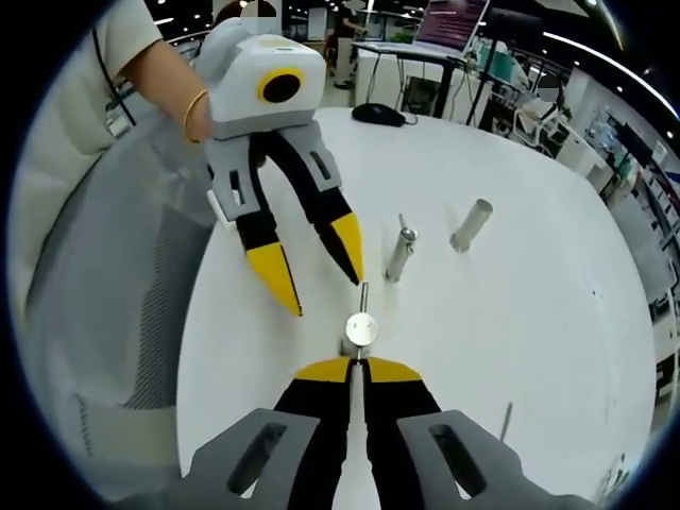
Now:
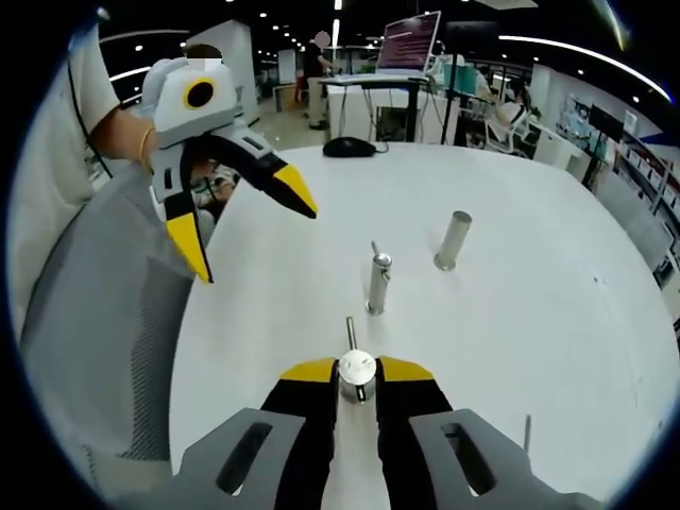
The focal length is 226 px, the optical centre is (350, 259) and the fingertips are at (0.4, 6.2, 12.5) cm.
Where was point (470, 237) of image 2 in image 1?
[487, 225]
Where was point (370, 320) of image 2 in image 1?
[384, 286]
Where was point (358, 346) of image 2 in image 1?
[368, 310]
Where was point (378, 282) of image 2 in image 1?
[401, 253]
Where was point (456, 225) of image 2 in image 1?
[476, 212]
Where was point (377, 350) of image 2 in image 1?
[388, 316]
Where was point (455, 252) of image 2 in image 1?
[471, 236]
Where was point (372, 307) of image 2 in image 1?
[389, 275]
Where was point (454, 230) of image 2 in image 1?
[474, 216]
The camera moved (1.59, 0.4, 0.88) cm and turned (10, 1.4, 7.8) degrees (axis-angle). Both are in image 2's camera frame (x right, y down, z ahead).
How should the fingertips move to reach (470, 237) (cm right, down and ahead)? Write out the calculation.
Match in image 1: (487, 225)
Lens distortion: too large to triangulate
Estimated depth ~ 26.2 cm
Right of the camera ~ 15.4 cm
Down from the camera ~ -2.8 cm
Offset = (right, down, depth) - fingertips = (15.4, -2.8, 26.2) - (0.4, 6.2, 12.5) = (15.0, -9.0, 13.7) cm
Between the fingers? no
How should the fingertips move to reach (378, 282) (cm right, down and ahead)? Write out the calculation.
Match in image 1: (401, 253)
Lens distortion: small
With the camera's turn undone = (401, 253) rotated by (-10, -1.4, -7.8) degrees = (397, 286)
Shift in x = 397 - 378 = 19 px
Pixels from centre = 397 - 350 = 47 px
Depth = (focal length * move right - pixels from centre * move ahead) / shift = (226 * 1.59 - 47 * 0.88) / 19 = (359.34 - 41.36) / 19 = 317.98 / 19 = 16.7 cm
Right of the camera = (x - centre x) * depth / focal length = (378 - 350) * 16.7 / 226 = 2.1 cm
Down from the camera = (y - centre y) * depth / focal length = (282 - 259) * 16.7 / 226 = 1.7 cm
Offset = (right, down, depth) - fingertips = (2.1, 1.7, 16.7) - (0.4, 6.2, 12.5) = (1.7, -4.5, 4.2) cm
Between the fingers? no
